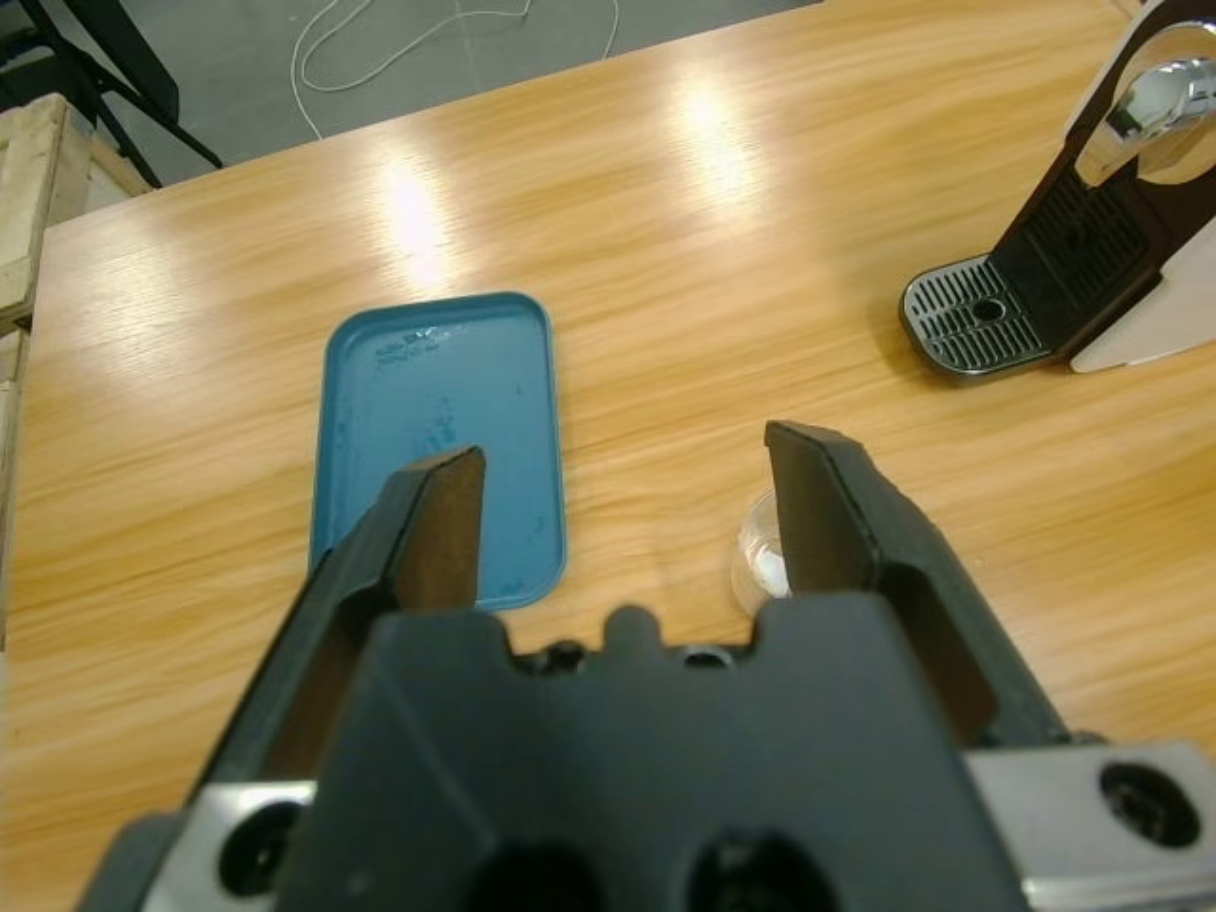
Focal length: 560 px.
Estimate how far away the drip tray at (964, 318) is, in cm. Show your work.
True size ≈ 8.2 cm
Edge pixels: (935, 268), (996, 371)
Size in pixels = √((996 - 935)² + (371 - 268)²) = 120 px
Distance = focal length × true size / size in pixels = 560 × 8.2 / 120 = 38.3 cm
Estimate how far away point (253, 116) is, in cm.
161.9
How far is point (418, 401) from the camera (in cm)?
41.3
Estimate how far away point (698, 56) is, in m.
0.503
